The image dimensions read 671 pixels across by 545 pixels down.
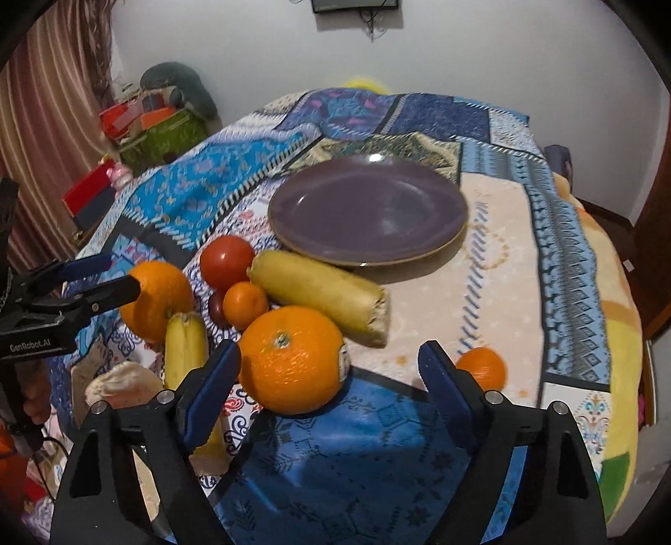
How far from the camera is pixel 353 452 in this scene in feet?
0.39

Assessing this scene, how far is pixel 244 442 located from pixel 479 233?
0.842 feet

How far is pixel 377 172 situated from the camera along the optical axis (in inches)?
11.13

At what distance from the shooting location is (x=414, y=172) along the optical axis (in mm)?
269

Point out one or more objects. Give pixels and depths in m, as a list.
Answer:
- red tomato (226, 261): 0.188 m
- purple plate (369, 209): 0.247 m
- grapefruit wedge (122, 379): 0.084 m

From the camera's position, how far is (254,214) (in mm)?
267

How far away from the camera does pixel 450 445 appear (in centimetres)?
11.3

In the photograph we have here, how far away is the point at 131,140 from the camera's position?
3.308ft

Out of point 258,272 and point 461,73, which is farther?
point 461,73

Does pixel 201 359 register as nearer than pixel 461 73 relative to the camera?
Yes

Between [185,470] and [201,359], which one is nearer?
[185,470]

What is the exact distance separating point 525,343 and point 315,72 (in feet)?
4.67

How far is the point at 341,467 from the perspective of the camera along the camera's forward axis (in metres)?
0.11

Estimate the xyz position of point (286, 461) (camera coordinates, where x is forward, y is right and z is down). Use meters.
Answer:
(0.116, -0.023, 0.102)

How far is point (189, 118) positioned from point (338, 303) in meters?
1.65

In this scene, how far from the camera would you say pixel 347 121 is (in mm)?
445

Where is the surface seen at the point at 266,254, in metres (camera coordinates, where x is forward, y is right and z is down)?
(0.192, -0.046, -0.017)

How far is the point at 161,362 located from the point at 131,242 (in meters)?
0.17
